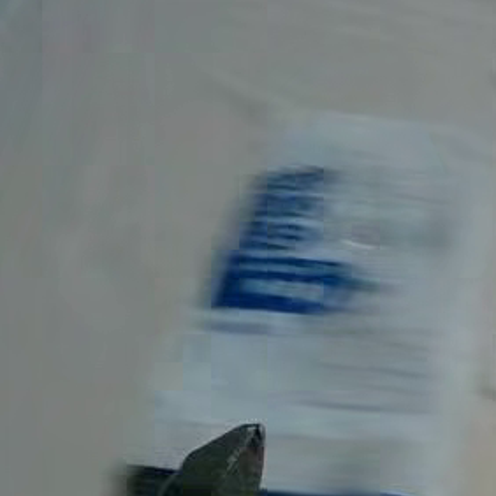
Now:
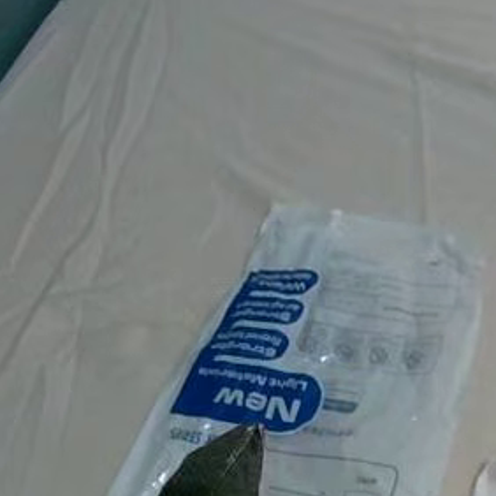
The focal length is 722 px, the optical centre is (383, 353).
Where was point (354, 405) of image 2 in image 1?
[383, 285]
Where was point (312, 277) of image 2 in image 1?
[325, 175]
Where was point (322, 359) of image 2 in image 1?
[346, 247]
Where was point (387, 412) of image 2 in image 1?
[415, 288]
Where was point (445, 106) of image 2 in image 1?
[433, 12]
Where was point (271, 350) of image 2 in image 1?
[296, 243]
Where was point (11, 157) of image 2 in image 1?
[9, 89]
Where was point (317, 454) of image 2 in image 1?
[353, 331]
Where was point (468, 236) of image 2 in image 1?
[471, 128]
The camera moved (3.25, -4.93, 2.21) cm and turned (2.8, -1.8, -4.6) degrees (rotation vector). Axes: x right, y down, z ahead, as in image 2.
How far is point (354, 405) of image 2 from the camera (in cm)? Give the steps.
In image 1: (383, 285)
Lens distortion: small
Without the rotation = (383, 285) rotated by (-2.8, 1.8, 4.6) degrees = (410, 322)
Parallax in y = 322 - 405 = -83 px
Pixels from centre = 322 - 353 = -31 px
Depth = (focal length * move down - pixels from centre * move ahead) / parallax = (722 * (-4.93) - (-31) * 2.21) / (-83) = (-3559.46 - (-68.51)) / (-83) = -3490.95 / (-83) = 42.1 cm
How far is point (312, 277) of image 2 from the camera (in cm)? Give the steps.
In image 1: (325, 175)
Lens distortion: small
Without the rotation = (325, 175) rotated by (-2.8, 1.8, 4.6) degrees = (361, 209)
Parallax in y = 209 - 277 = -68 px
Pixels from centre = 209 - 353 = -144 px
Depth = (focal length * move down - pixels from centre * move ahead) / parallax = (722 * (-4.93) - (-144) * 2.21) / (-68) = (-3559.46 - (-318.24)) / (-68) = -3241.22 / (-68) = 47.7 cm
